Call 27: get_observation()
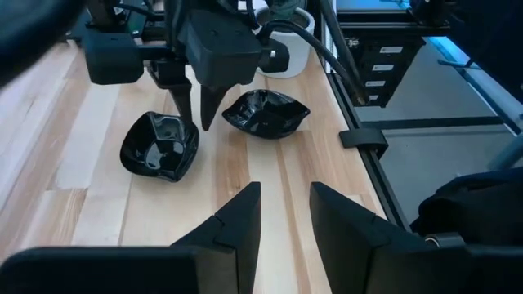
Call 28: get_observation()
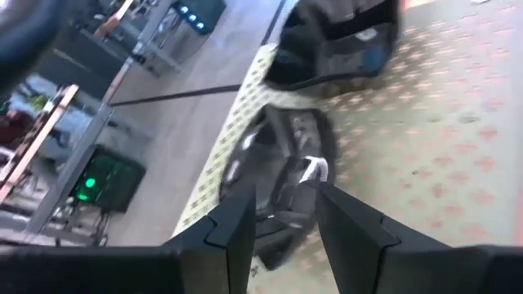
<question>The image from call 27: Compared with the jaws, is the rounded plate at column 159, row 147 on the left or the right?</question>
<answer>Left, I think.</answer>
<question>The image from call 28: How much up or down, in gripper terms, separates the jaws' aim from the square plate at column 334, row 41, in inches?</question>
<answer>It's 2.6 inches up.</answer>
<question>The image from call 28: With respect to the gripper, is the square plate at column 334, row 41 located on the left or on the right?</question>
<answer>Confirmed: right.</answer>
